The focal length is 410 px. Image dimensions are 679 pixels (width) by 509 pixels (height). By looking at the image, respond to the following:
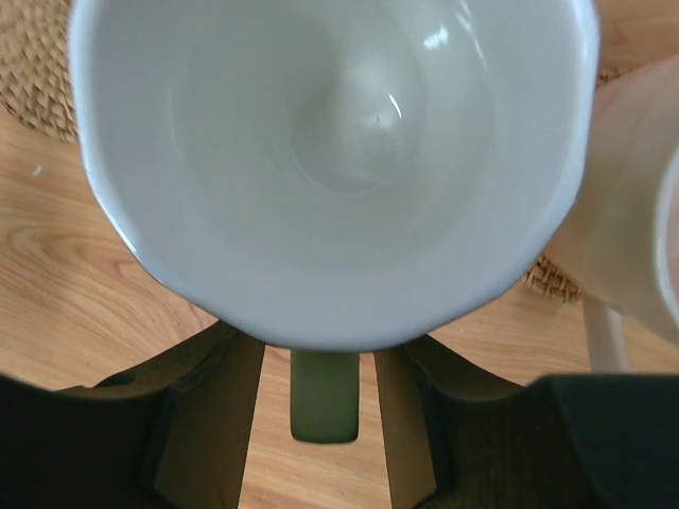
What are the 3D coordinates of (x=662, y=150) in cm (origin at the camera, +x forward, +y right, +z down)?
(8.9, 7.1, -2.2)

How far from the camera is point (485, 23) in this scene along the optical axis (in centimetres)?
7.5

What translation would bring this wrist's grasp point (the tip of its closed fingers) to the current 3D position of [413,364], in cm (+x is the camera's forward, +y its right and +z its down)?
(-6.5, 2.2, 0.3)

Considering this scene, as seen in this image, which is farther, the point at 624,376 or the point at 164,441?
the point at 164,441

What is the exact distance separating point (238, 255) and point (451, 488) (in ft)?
0.172

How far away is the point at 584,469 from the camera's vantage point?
30 mm

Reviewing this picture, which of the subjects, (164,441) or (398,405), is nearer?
(164,441)

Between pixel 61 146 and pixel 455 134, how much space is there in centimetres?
18.6

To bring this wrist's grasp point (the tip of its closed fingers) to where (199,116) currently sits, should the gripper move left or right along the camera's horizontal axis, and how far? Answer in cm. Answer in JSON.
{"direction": "left", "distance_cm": 2.2}

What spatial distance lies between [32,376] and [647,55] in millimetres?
330

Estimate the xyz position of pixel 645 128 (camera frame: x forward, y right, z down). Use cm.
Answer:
(9.7, 7.4, -2.9)

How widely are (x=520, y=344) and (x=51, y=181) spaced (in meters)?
0.237

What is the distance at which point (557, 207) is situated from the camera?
68mm

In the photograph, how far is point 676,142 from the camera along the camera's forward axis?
0.280ft

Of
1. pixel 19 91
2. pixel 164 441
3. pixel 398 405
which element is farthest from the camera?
pixel 19 91

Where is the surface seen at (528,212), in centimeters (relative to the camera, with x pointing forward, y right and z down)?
(7.1, 3.3, -0.7)

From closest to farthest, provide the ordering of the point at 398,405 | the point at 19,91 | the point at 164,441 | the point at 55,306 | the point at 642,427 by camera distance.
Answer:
1. the point at 642,427
2. the point at 164,441
3. the point at 398,405
4. the point at 19,91
5. the point at 55,306

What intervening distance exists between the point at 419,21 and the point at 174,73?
0.050 metres

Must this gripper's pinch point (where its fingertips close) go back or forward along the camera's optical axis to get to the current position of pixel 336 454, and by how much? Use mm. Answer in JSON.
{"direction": "forward", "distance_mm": 69}

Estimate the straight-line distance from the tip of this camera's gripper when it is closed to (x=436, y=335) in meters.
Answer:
0.077

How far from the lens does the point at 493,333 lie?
19.7 cm

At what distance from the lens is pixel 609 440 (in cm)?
3.0

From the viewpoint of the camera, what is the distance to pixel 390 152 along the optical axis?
0.106 metres

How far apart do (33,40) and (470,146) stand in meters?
0.194

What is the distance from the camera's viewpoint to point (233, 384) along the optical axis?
0.328 feet

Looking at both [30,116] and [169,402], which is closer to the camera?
[169,402]

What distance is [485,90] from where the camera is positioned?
8.0cm
